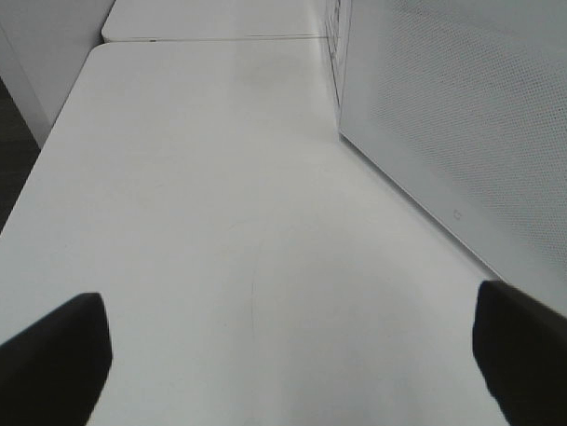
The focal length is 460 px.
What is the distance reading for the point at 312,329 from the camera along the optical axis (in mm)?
381

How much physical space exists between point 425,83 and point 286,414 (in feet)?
0.917

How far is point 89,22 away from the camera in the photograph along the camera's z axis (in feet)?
2.187

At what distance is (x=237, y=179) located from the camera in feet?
1.629

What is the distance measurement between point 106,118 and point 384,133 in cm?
34.0

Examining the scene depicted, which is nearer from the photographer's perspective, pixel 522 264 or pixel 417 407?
pixel 417 407

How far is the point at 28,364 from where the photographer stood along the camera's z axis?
0.088 m

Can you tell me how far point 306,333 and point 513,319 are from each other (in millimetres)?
288

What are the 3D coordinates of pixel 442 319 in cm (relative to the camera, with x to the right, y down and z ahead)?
(13.2, 8.8, 38.6)

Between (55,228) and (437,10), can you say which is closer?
(437,10)

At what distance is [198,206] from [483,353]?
0.383 m

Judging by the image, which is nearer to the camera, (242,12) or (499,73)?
(499,73)

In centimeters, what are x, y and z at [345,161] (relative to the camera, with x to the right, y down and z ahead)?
(7.0, -5.8, 51.3)

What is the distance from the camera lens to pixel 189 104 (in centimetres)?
58.6

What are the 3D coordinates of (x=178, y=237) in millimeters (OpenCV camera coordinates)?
(-102, 23, 446)

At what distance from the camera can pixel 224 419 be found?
1.104 ft

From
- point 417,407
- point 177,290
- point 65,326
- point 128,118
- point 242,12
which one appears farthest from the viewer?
point 242,12

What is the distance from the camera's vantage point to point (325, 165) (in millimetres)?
510

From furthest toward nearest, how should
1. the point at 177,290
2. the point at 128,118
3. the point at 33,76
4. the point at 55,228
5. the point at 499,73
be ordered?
1. the point at 128,118
2. the point at 33,76
3. the point at 55,228
4. the point at 177,290
5. the point at 499,73

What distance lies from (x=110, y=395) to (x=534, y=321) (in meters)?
0.330

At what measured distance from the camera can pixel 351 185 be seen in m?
0.489

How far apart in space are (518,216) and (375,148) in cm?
17.0

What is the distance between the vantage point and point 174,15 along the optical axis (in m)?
0.740
